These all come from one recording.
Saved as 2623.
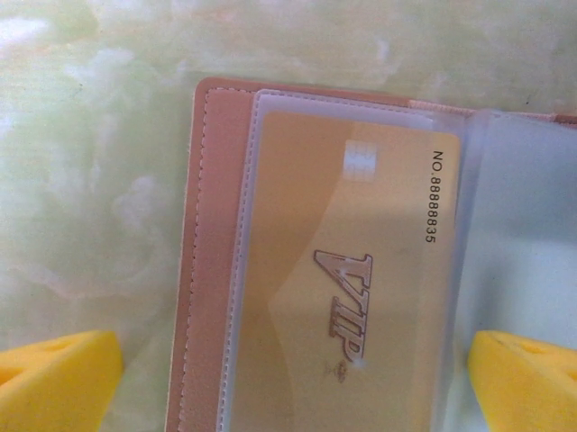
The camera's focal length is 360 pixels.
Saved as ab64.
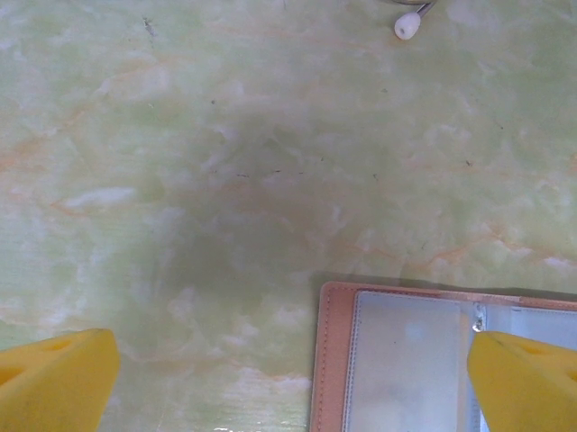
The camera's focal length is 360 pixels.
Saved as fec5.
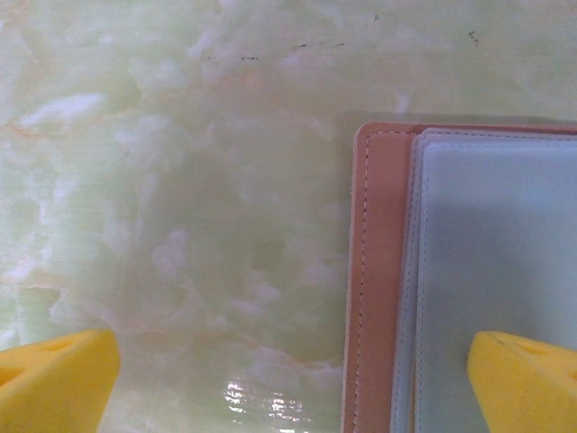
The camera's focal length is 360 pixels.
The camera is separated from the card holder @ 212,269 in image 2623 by 10 cm.
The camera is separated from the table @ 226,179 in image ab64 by 17 cm.
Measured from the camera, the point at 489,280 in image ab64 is 18 cm away.
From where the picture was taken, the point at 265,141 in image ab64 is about 18 cm away.
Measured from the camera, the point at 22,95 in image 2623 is 10 cm away.
